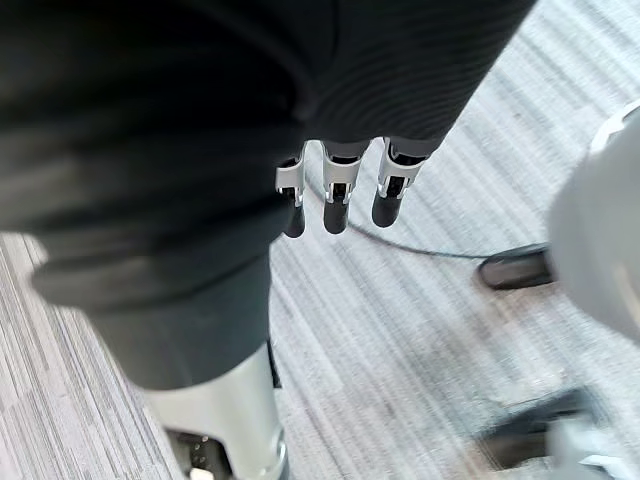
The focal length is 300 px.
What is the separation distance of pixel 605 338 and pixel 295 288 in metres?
0.50

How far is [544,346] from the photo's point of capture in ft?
1.57

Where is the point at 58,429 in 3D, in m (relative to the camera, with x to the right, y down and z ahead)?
(-0.784, 0.543, 0.921)

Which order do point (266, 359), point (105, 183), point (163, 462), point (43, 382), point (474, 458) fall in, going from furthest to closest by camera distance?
point (43, 382) > point (163, 462) > point (474, 458) > point (266, 359) > point (105, 183)

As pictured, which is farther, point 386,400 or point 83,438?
point 83,438

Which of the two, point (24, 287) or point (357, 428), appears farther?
point (24, 287)

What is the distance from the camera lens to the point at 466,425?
20.10 inches

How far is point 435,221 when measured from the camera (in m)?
0.53

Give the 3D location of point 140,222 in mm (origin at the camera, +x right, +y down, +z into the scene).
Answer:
(-27, -5, 47)

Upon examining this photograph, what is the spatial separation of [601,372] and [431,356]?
9.49 inches

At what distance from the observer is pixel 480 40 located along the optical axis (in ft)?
0.21

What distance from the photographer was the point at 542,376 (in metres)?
0.48

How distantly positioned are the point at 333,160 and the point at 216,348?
0.10 metres

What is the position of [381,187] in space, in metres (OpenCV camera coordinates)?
(0.037, -0.035, 0.162)

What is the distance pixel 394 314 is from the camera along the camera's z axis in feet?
1.80

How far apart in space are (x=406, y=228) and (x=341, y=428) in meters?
0.40

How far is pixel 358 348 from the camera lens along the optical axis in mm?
568

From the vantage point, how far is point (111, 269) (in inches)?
1.98

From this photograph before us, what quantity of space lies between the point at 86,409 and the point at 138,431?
8.45 inches

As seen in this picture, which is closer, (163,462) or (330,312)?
(330,312)

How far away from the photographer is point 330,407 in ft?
1.92

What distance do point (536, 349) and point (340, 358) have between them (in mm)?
321

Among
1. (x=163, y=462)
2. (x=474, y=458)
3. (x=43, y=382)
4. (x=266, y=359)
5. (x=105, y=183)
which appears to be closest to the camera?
(x=105, y=183)
